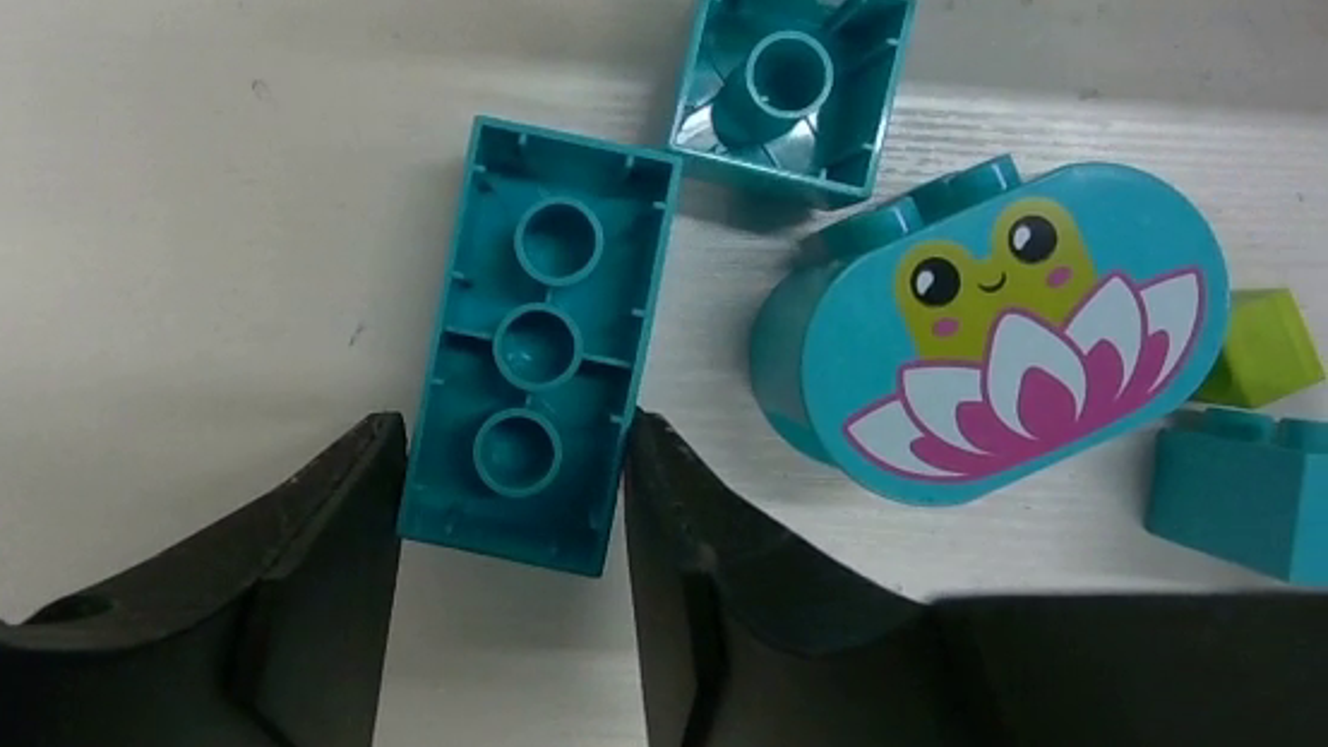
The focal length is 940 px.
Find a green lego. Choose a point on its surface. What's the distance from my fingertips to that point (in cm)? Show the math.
Where the fingertips would meet: at (528, 433), depth ≈ 14.9 cm
Green lego: at (1266, 363), depth ≈ 14.6 cm
Ahead = object depth - fingertip depth = 14.6 - 14.9 = -0.3 cm
Right of the fingertips ≈ 11.6 cm
Down from the fingertips ≈ -1.1 cm
Straight-line distance = √(ahead² + right² + down²) = √((-0.3)² + 11.6² + (-1.1)²) = 11.7 cm
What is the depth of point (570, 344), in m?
0.138
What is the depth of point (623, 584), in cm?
16.0
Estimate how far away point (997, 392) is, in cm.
12.9
